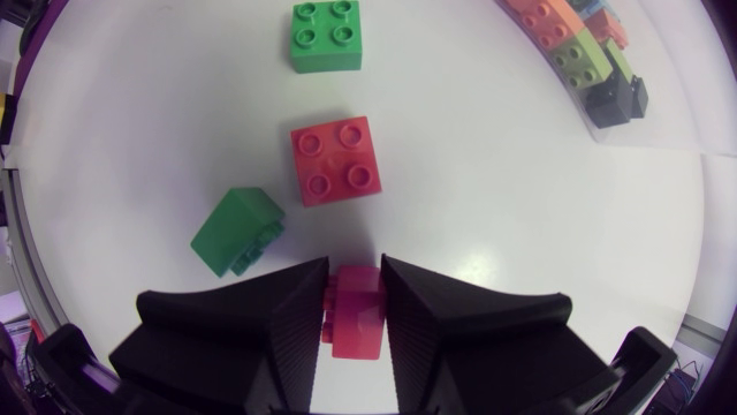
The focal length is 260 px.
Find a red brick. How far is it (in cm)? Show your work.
Position in the image: (335, 160)
Opposite edges: (296, 169), (373, 153)
Size in pixels = √((373 − 296)² + (169 − 153)²) = 79 px
Actual size ≈ 3.1 cm
Depth = focal length × actual size / size in pixels = 260 × 3.1 / 79 = 10.2 cm
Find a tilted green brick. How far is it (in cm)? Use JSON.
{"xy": [237, 231], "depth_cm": 9.0}
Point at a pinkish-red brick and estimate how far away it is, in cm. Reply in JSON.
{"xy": [354, 317], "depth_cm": 8.8}
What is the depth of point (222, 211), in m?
0.090
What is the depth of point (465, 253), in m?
0.123
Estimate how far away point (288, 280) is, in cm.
6.9
